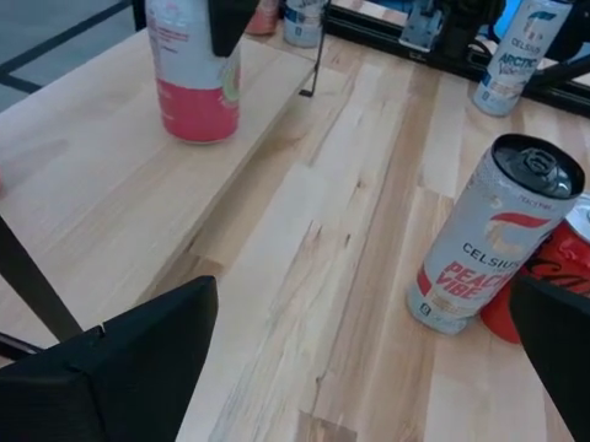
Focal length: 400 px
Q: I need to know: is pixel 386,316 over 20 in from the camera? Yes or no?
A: No
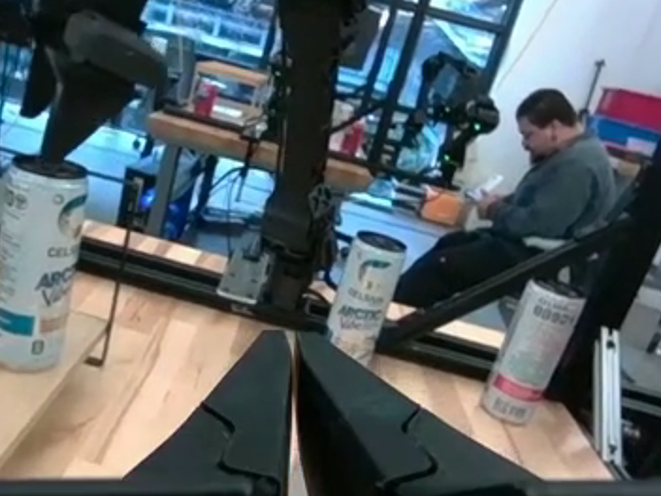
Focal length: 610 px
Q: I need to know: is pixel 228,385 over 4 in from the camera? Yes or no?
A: No
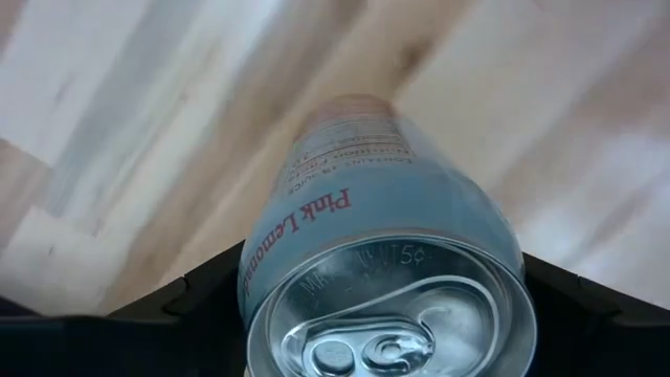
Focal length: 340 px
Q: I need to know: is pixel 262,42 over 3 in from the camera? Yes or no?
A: Yes
